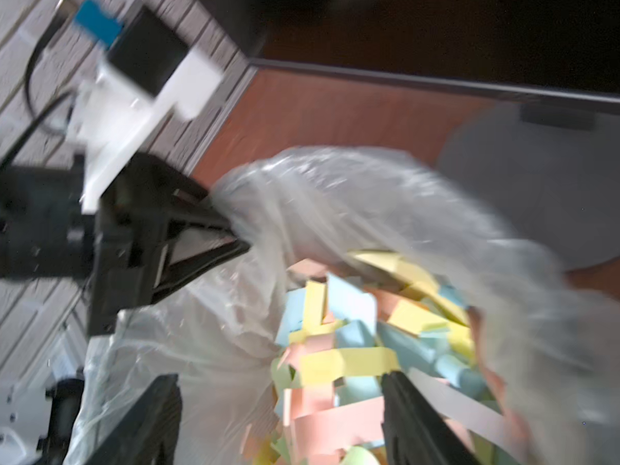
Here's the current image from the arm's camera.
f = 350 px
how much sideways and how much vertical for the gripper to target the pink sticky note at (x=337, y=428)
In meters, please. right 0.031 meters, then down 0.115 meters
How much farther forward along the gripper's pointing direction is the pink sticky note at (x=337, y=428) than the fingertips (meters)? 0.062 meters
